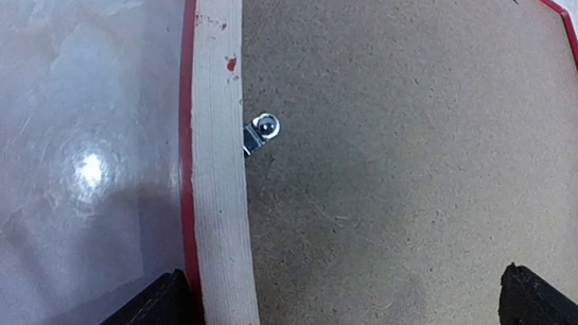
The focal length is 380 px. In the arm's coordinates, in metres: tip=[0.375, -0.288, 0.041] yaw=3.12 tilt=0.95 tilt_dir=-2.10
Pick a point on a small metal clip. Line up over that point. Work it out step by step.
Small metal clip: at (264, 127)
Where the gripper would land: (294, 285)
Gap right in the picture ≈ -0.012 m
Gap up in the picture ≈ 0.054 m
Picture right, in the arm's axes = (cos(yaw), sin(yaw)) = (cos(3.12), sin(3.12)) = (-1.000, 0.022)
Picture up, in the arm's axes = (-sin(yaw), cos(yaw)) = (-0.022, -1.000)
Move = gap right × picture right + gap up × picture up = -0.012 × (-1.000, 0.022) + 0.054 × (-0.022, -1.000) = (0.011, -0.054) m
New position = tip + move = (0.375, -0.288) + (0.011, -0.054) = (0.386, -0.342) m
Length of the move = √(0.011² + (-0.054)²) = 0.055 m
Lined up to begin with (within 0.02 m)? 0.055 ≥ 0.02, so no
